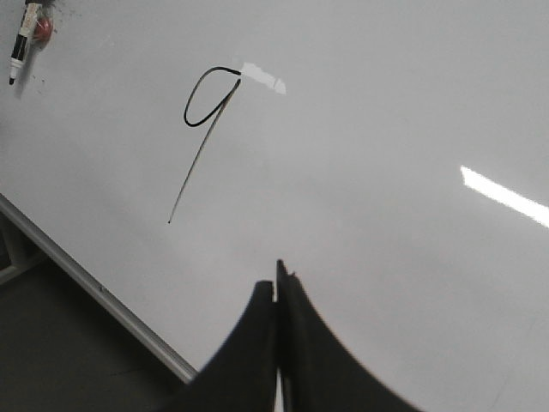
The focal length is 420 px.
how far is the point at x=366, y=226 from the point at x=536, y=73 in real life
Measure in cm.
Approximately 16.2 cm.
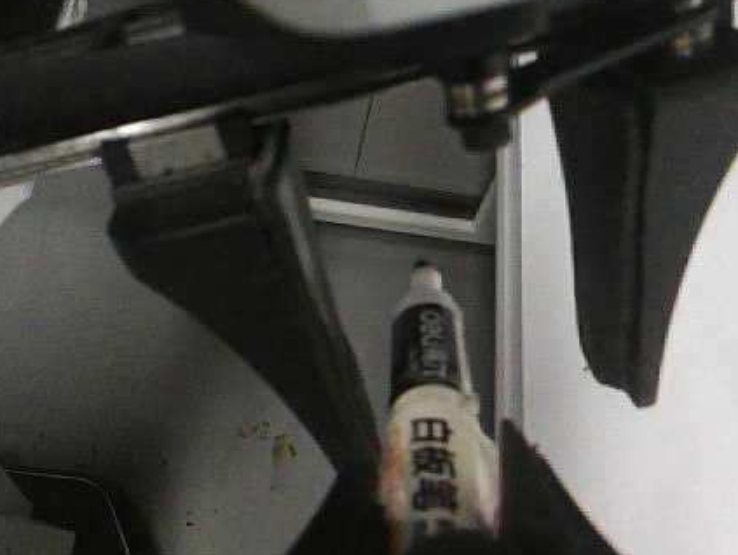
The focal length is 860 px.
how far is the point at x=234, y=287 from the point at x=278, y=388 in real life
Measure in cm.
Approximately 2.4 cm.
